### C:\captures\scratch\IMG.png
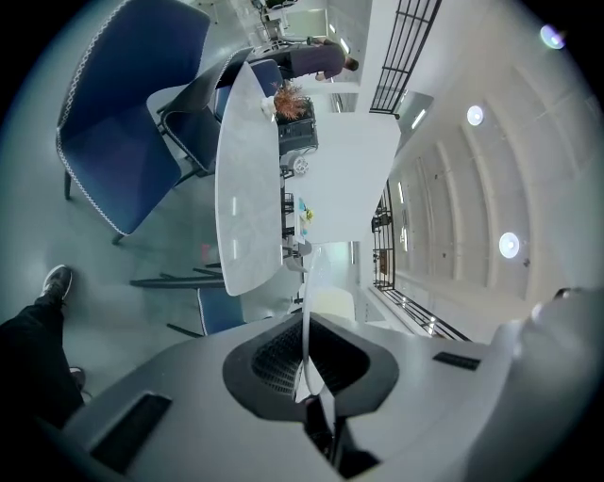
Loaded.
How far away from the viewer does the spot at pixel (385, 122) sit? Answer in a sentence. It's 3.16 m away.
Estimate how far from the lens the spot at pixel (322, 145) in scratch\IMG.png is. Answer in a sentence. It's about 3.34 m away.
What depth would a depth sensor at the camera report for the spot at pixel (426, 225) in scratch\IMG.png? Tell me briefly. Maybe 5.19 m.
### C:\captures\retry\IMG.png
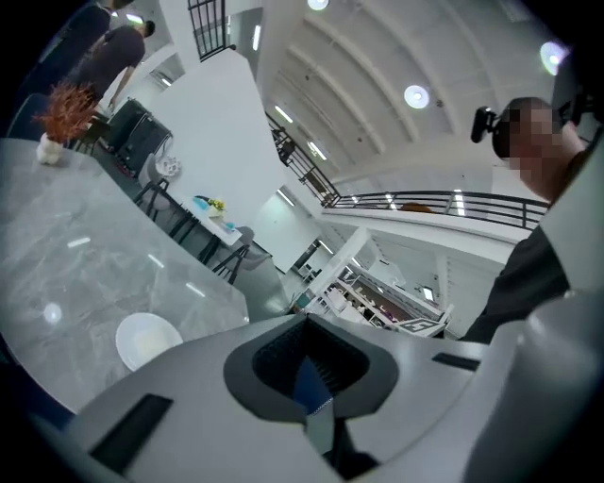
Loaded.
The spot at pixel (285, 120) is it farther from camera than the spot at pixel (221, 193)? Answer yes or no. yes
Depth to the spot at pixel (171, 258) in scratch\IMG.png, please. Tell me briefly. Roughly 0.76 m.
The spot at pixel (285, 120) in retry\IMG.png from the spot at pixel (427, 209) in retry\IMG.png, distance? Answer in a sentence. It's about 7.12 m.
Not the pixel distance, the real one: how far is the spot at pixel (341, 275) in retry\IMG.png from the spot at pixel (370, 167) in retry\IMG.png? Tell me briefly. Around 4.59 m, point to point.
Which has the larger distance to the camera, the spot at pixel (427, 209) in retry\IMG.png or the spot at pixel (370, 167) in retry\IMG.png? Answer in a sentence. I think the spot at pixel (370, 167) in retry\IMG.png.
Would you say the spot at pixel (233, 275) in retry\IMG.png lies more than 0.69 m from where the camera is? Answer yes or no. yes
